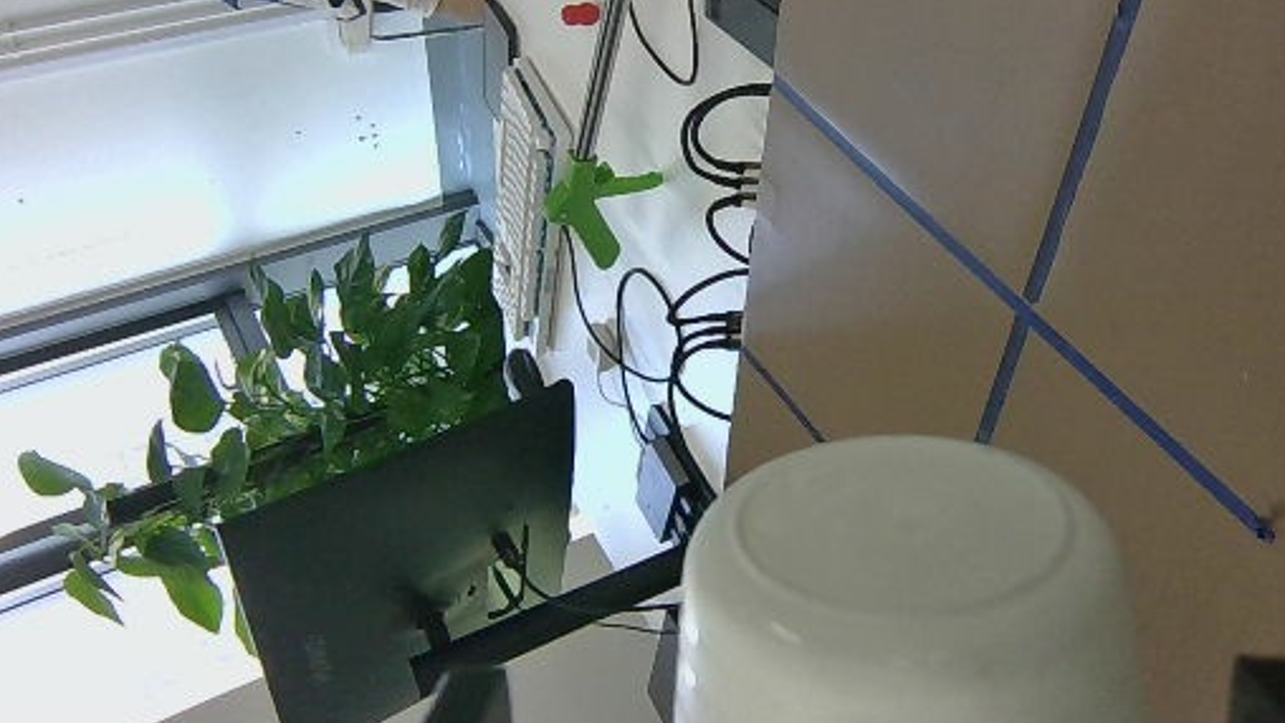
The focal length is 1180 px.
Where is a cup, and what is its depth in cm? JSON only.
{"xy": [889, 645], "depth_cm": 13.4}
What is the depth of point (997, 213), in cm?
60.2
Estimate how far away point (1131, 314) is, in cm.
54.2
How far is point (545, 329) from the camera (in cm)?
154.8
